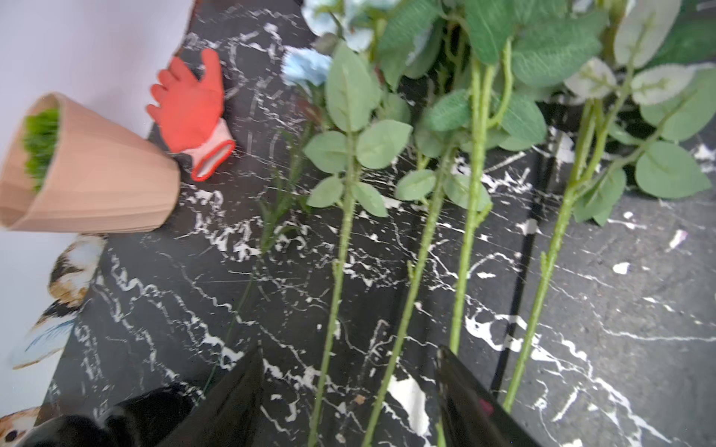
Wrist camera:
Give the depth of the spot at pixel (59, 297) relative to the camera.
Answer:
15.2 inches or so.
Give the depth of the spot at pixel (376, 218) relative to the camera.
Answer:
8.7 inches or so.
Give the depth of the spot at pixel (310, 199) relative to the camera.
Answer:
7.8 inches or so.
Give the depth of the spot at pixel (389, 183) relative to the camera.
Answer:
8.7 inches or so.
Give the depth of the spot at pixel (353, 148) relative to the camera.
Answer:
7.2 inches or so.
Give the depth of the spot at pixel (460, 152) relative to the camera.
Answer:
8.0 inches or so.
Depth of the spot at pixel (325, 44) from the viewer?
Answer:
It's roughly 10.1 inches from the lens.
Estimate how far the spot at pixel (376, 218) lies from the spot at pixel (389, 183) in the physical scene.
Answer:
That's roughly 1.2 inches.
